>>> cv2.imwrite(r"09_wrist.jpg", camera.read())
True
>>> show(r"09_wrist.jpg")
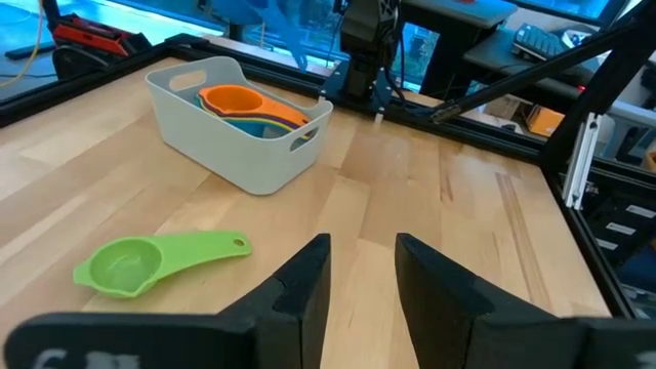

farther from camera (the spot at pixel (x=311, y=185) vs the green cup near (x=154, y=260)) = The spot at pixel (x=311, y=185).
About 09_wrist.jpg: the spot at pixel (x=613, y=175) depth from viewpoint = 56.6 cm.
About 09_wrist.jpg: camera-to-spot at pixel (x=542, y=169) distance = 57.8 cm.
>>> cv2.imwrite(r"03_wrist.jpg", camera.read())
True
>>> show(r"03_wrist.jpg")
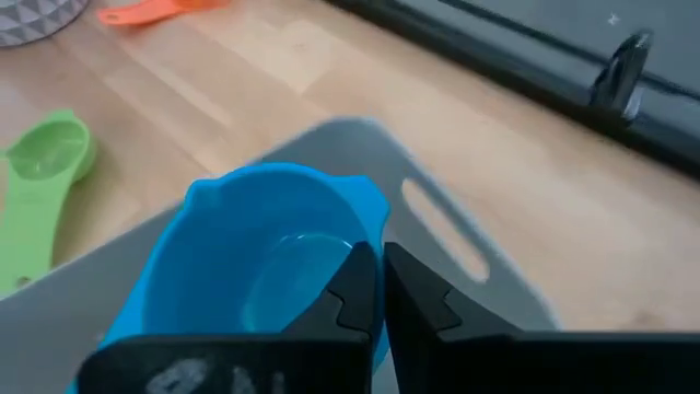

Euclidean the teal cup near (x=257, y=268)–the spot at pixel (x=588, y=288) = 18.6 cm.
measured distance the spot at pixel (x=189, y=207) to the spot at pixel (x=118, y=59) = 27.4 cm.
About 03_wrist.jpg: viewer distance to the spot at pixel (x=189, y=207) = 12.2 cm.
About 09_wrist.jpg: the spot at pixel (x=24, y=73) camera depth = 196.5 cm.
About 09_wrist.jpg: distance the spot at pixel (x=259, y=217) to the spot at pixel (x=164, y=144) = 17.2 cm.
